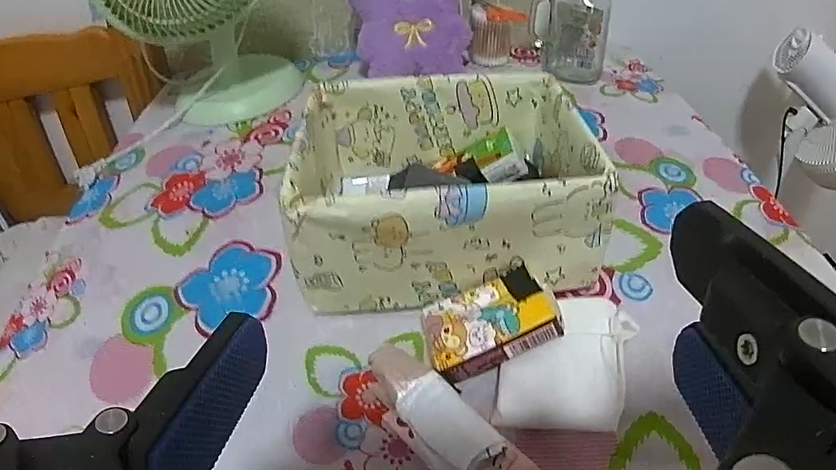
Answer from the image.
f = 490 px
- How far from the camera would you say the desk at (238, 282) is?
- 0.333 m
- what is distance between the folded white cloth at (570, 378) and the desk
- 0.243 m
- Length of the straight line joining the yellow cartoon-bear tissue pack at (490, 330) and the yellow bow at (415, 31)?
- 0.392 m
